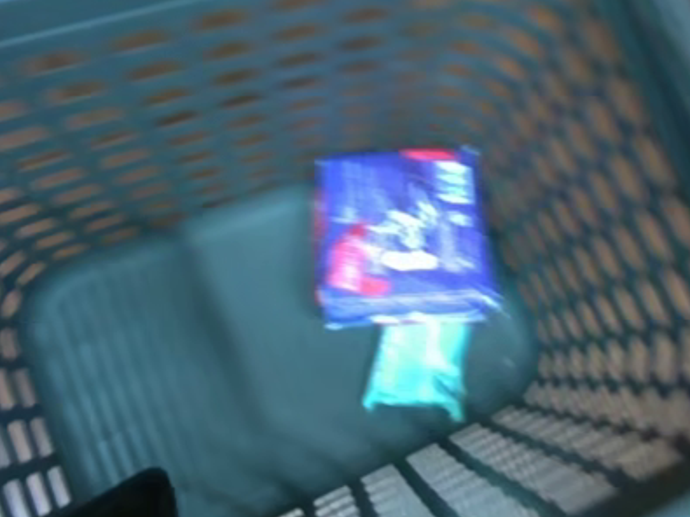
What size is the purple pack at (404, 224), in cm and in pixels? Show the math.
Real size ≈ 12.6 cm
Edges: (402, 151), (409, 322)
Size in the image = √((409 - 402)² + (322 - 151)²) = 171 px
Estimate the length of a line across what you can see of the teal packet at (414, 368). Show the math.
Real size ≈ 7.0 cm
Edges: (372, 365), (462, 372)
Size in the image = √((462 - 372)² + (372 - 365)²) = 90 px
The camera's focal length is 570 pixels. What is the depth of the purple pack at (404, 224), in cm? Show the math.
Distance from the camera = focal length · real size / size in the image = 570 · 12.6 / 171 = 42.0 cm
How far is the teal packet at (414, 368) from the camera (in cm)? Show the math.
Distance from the camera = focal length · real size / size in the image = 570 · 7.0 / 90 = 44.3 cm
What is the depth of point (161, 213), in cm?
39.9
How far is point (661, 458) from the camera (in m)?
0.261
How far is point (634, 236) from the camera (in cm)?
31.8
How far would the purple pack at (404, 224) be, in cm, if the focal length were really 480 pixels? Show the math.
Distance from the camera = focal length · real size / size in the image = 480 · 12.6 / 171 = 35.4 cm
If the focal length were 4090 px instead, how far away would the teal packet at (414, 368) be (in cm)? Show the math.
Distance from the camera = focal length · real size / size in the image = 4090 · 7.0 / 90 = 318.1 cm
